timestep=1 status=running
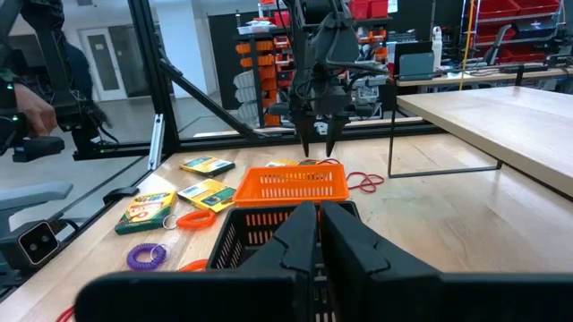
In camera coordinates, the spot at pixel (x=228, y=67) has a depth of 3390 mm.
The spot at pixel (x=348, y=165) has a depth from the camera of 610 mm.
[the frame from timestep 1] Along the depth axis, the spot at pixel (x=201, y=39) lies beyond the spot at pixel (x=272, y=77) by 1093 mm.
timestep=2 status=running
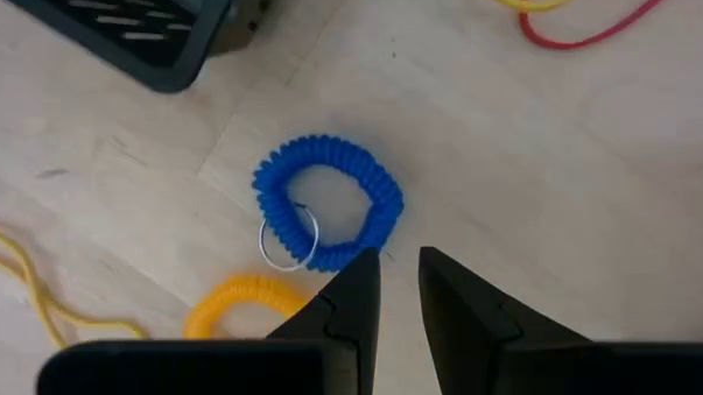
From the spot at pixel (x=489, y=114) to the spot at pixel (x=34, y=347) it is 217 mm.
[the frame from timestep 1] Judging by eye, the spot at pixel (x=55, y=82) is 709 mm from the camera.
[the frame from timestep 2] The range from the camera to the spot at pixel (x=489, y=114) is 133 mm.
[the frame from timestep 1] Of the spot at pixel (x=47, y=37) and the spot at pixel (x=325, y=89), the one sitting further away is the spot at pixel (x=47, y=37).
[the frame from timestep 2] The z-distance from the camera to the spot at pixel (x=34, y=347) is 169 mm.
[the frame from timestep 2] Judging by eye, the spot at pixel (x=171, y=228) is 151 mm from the camera.
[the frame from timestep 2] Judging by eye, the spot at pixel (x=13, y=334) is 168 mm from the camera.
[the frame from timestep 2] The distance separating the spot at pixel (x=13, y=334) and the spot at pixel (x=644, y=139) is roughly 269 mm.
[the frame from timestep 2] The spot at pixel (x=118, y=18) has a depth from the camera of 96 mm.
